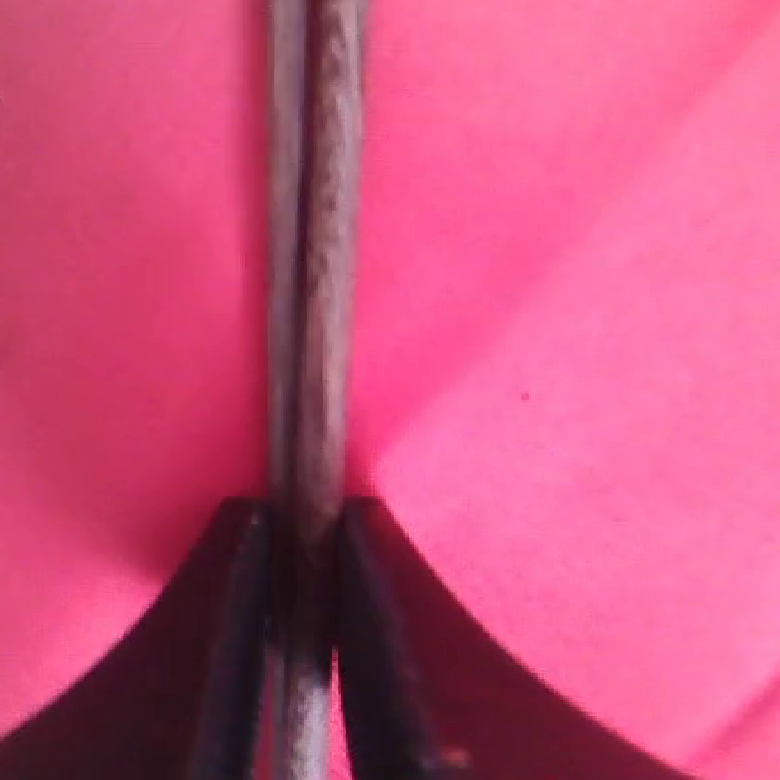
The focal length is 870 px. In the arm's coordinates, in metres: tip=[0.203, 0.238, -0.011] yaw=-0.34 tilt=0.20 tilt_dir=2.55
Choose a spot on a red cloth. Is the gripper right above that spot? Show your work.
Red cloth: pixel (2, 230)
Where the gripper would land: (296, 553)
Error right in the image ≈ -0.039 m
Error up in the image ≈ 0.042 m
Image right, in the arm's axes = (cos(yaw), sin(yaw)) = (cos(-0.34), sin(-0.34)) = (0.943, -0.333)
Image up, in the arm's axes = (-sin(yaw), cos(yaw)) = (0.333, 0.943)
Move = error right · image right + error up · image up = -0.039 · (0.943, -0.333) + 0.042 · (0.333, 0.943) = (-0.023, 0.053) m
Goal = tip + move = (0.203, 0.238) + (-0.023, 0.053) = (0.180, 0.291) m
Distance to move = √((-0.023)² + 0.053²) = 0.058 m
Lined up (within 0.02 m)? 0.058 ≥ 0.02, so no
